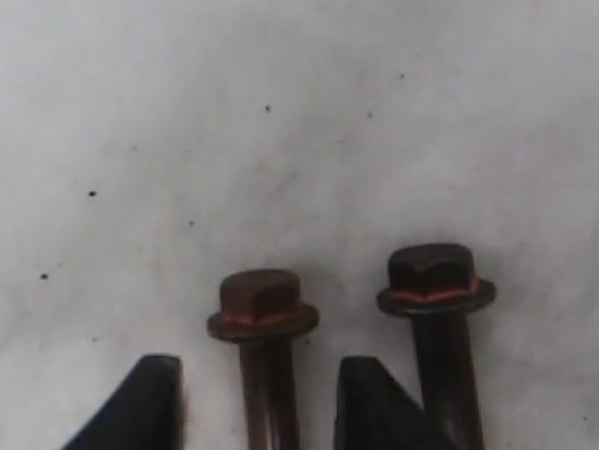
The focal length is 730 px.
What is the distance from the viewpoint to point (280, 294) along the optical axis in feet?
0.436

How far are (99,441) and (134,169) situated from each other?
66 millimetres

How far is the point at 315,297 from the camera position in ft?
0.470

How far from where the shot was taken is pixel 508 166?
0.140 m

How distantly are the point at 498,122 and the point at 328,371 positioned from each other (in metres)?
0.057

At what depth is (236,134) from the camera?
13.9 cm

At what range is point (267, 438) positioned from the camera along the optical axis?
5.40 inches

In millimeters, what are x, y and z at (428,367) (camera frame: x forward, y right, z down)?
(136, 23, 26)

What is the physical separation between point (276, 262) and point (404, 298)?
0.084 feet

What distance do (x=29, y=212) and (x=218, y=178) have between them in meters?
0.038

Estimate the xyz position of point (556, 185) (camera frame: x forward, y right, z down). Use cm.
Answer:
(14.1, 4.7, -0.7)

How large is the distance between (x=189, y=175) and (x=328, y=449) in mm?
60

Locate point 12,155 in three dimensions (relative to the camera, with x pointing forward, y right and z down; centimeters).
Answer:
(14.0, -5.6, -1.3)

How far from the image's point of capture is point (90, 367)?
14.5 cm

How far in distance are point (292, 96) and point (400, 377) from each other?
5.8 centimetres

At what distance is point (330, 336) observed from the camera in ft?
0.473

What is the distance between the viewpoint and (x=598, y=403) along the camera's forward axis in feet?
0.477

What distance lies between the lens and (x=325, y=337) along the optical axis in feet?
0.473
